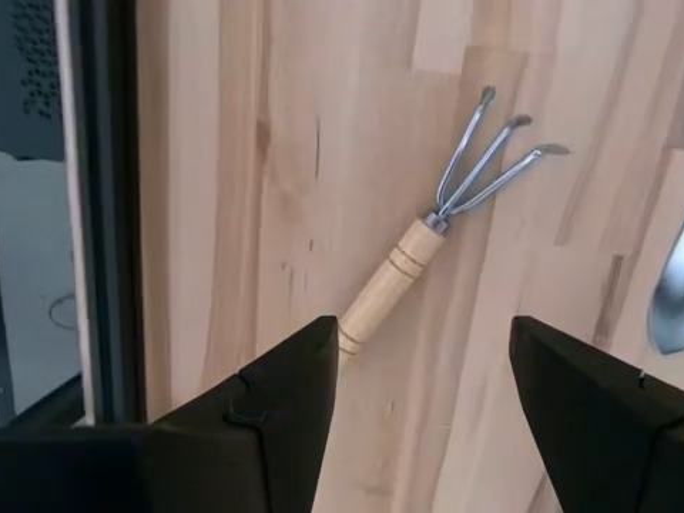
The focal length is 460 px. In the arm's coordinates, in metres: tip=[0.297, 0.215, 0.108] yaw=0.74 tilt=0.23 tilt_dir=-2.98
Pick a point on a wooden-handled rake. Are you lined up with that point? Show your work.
Wooden-handled rake: at (418, 247)
Going straight down, the gripper lands at: (454, 246)
Gap right in the image ≈ -0.016 m
Gap up in the image ≈ 0.002 m
Image right, in the arm's axes = (cos(yaw), sin(yaw)) = (cos(0.74), sin(0.74)) = (0.738, 0.674)
Image up, in the arm's axes = (-sin(yaw), cos(yaw)) = (-0.674, 0.738)
Move = gap right × image right + gap up × image up = -0.016 × (0.738, 0.674) + 0.002 × (-0.674, 0.738) = (-0.013, -0.009) m
Goal = tip + move = (0.297, 0.215) + (-0.013, -0.009) = (0.284, 0.206) m
Distance to move = √((-0.013)² + (-0.009)²) = 0.016 m
Lined up (within 0.02 m)? 0.016 < 0.02, so yes
